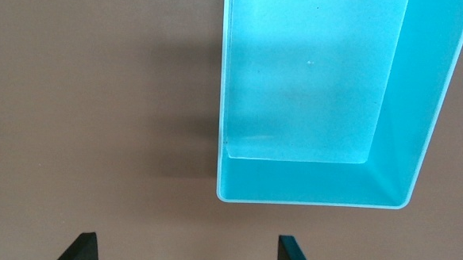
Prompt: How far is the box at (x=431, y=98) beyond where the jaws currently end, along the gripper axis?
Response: 0.185 meters

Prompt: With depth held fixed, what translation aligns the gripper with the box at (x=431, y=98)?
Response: Right 0.260 meters / up 0.075 meters

